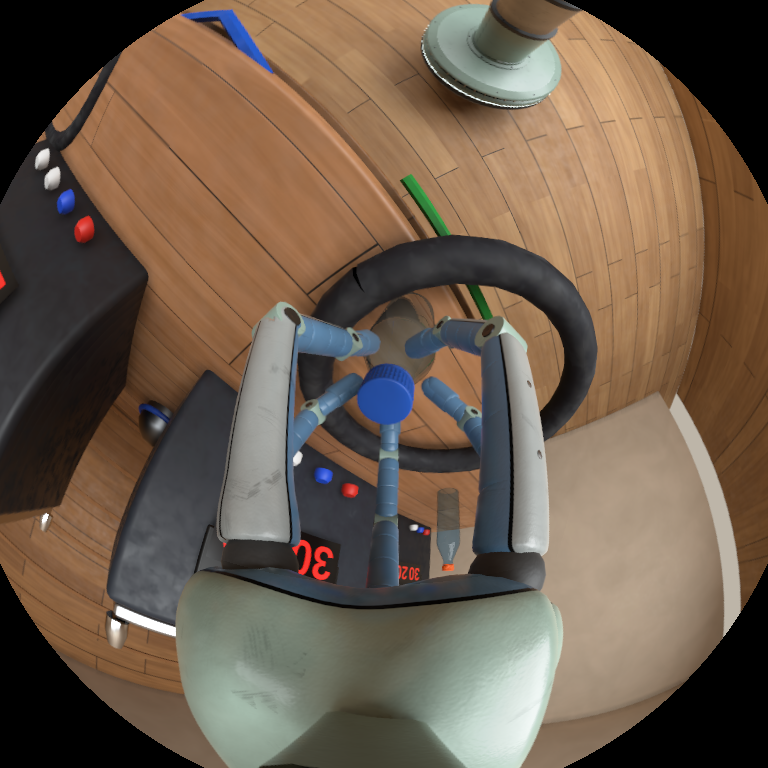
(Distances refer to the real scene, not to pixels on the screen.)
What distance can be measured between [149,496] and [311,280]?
42.8cm

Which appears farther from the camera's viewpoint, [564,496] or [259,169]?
[564,496]

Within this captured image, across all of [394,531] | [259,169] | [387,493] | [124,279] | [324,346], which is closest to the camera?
[324,346]

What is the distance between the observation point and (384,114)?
576mm

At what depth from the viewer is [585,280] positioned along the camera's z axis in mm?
940

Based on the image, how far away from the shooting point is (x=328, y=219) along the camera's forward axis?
24.6 centimetres

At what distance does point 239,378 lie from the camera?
45.8cm

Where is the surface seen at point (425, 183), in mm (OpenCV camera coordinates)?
(164, -792, 783)

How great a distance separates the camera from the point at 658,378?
49.54 inches

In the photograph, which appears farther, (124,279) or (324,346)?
(124,279)

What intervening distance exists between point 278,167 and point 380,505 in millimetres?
342

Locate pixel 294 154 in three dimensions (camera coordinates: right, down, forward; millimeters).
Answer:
(-98, -251, 187)

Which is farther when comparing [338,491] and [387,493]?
[338,491]

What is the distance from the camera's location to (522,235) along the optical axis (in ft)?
2.857

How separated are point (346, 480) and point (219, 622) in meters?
0.706

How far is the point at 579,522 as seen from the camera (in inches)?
51.86

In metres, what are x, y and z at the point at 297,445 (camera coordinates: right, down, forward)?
(-0.048, 0.034, 0.132)

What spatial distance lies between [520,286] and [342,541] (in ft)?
2.172

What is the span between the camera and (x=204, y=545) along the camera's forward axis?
0.296m

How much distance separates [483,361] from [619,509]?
87.76 inches

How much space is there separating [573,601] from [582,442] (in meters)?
1.304

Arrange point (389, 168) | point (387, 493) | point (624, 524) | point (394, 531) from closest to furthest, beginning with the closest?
point (394, 531)
point (387, 493)
point (389, 168)
point (624, 524)

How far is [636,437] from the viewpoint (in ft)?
4.386
